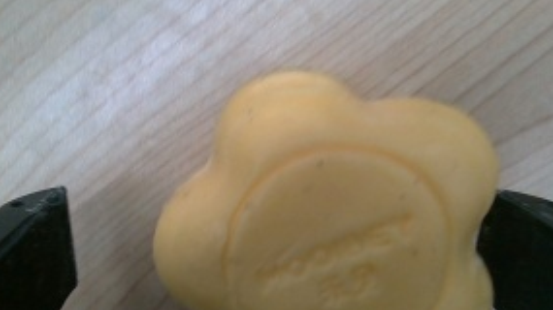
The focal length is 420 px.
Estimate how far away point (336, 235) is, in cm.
6.4
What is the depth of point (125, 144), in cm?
10.2
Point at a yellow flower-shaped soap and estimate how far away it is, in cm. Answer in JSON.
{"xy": [315, 235], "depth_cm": 6.4}
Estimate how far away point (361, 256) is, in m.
0.069
